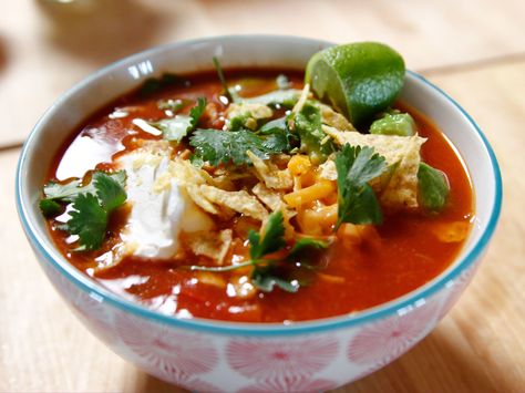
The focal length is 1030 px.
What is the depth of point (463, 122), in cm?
36.2
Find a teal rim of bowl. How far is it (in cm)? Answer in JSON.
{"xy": [258, 328], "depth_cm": 27.7}
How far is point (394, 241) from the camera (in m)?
0.327
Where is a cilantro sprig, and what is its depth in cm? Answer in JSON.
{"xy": [275, 266], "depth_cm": 31.4}
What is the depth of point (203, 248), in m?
0.318
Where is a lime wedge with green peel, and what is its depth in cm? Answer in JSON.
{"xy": [357, 78], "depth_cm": 37.1}
